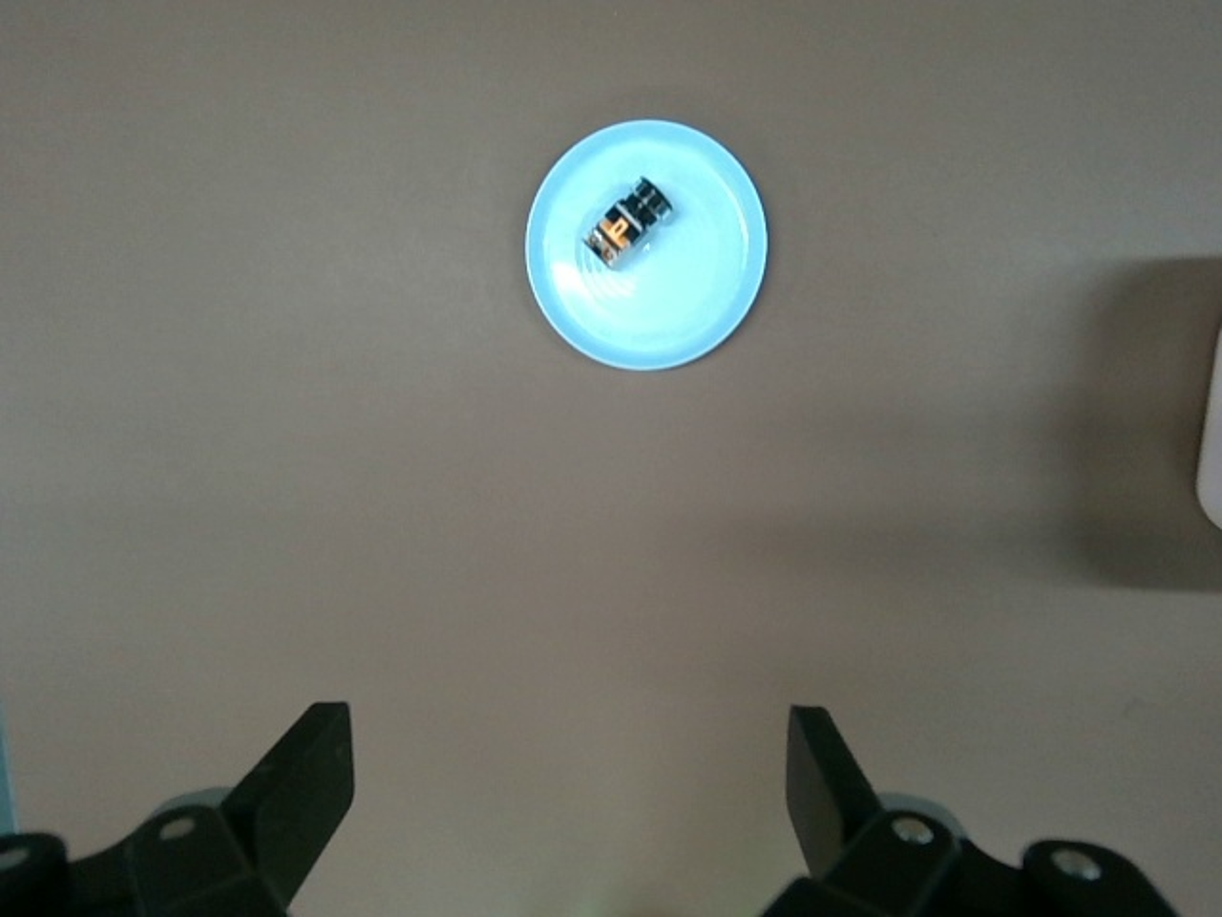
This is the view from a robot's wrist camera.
**What's the minimum gripper opening that fits around the blue plate at (680, 291)? Tell me briefly.**
The blue plate at (680, 291): about 18.5 cm.

